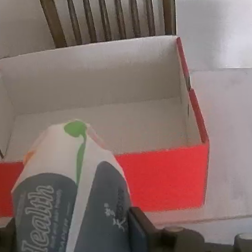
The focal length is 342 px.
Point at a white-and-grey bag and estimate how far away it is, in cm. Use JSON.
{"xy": [71, 215], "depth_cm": 11.0}
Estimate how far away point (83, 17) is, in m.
1.163
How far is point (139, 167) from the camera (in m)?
0.324
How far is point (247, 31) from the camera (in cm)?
113.8
